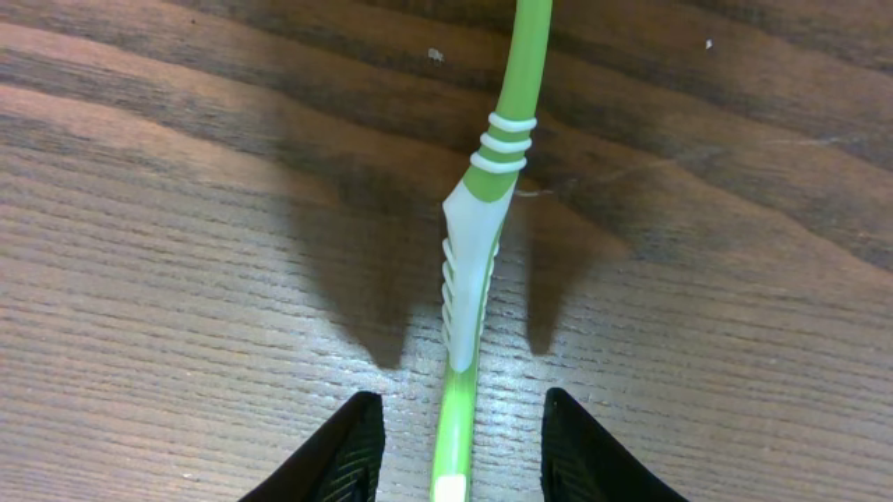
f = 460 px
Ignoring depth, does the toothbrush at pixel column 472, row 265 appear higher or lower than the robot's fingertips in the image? Higher.
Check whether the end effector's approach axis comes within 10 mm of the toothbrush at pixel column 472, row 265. No.
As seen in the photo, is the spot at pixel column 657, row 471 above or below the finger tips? Below.
